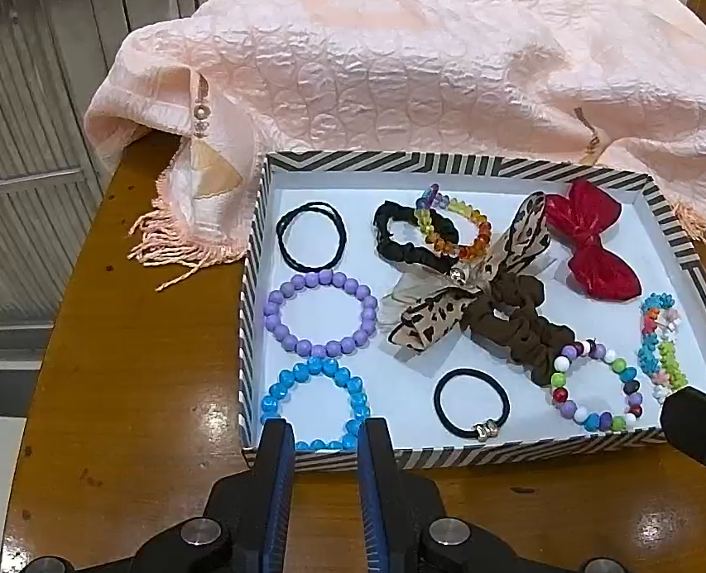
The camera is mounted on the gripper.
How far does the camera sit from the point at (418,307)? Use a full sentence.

The point at (418,307) sits 27.3 centimetres from the camera.

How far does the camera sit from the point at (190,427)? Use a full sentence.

The point at (190,427) has a depth from the camera of 27.2 centimetres.

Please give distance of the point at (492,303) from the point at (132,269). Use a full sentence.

Taking depth into account, the point at (492,303) and the point at (132,269) are 25.1 centimetres apart.

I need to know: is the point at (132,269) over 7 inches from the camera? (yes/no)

Yes

